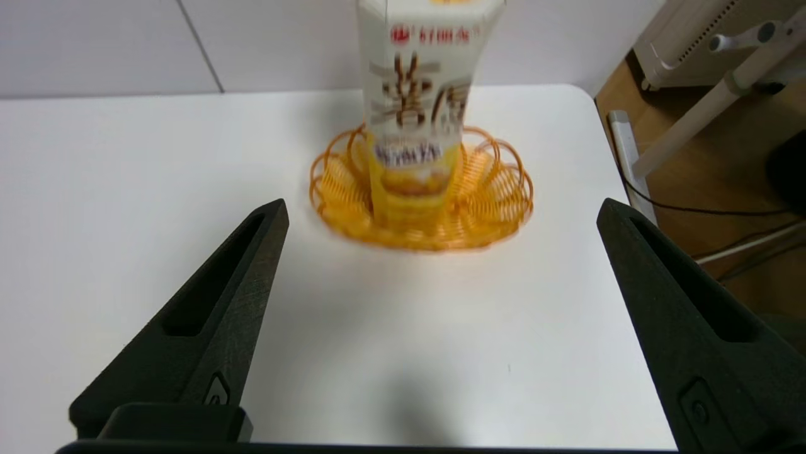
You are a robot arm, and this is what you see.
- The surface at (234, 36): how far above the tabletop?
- approximately 7.2 cm
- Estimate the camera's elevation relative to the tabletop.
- approximately 34.8 cm
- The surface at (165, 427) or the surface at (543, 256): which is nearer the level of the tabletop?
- the surface at (543, 256)
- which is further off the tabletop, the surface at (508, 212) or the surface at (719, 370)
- the surface at (719, 370)
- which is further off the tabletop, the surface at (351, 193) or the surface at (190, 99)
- the surface at (351, 193)
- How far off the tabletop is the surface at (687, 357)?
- approximately 27.2 cm
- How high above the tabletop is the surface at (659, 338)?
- approximately 26.3 cm
